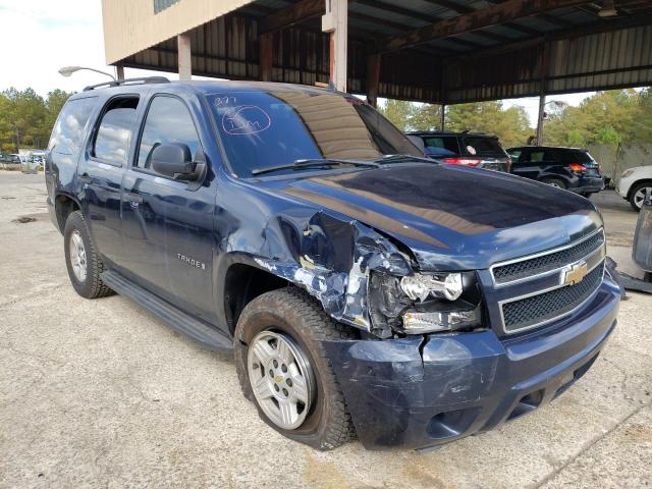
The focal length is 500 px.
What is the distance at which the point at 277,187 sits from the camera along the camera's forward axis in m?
2.56

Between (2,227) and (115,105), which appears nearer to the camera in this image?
(115,105)

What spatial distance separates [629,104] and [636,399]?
72.5 metres

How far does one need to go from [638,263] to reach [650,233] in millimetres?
336

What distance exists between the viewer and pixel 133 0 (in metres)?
16.0

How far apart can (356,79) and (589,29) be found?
9.62m

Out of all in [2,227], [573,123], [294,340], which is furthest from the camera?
[573,123]

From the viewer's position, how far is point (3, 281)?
5.38 m

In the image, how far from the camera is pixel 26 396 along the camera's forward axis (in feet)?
9.66

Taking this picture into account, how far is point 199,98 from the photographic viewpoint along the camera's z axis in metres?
3.09

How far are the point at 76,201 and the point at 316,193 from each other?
2863mm

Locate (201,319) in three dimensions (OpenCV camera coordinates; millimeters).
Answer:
(-771, 463, 3104)

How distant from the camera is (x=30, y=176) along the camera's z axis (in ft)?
93.7

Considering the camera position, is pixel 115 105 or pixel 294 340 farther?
pixel 115 105

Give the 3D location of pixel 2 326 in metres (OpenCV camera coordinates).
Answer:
(-2.62, 0.67, 4.07)

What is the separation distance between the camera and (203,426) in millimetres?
2643

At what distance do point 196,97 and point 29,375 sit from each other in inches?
81.7

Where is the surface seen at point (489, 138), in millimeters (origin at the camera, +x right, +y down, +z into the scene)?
(3313, -2157, 10172)

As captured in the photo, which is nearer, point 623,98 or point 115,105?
point 115,105

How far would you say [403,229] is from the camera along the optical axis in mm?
2029

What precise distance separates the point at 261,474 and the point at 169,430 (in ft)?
2.04

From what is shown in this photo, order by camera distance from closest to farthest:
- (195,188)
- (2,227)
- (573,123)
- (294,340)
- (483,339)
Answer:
1. (483,339)
2. (294,340)
3. (195,188)
4. (2,227)
5. (573,123)

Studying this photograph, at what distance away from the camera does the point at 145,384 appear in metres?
3.10
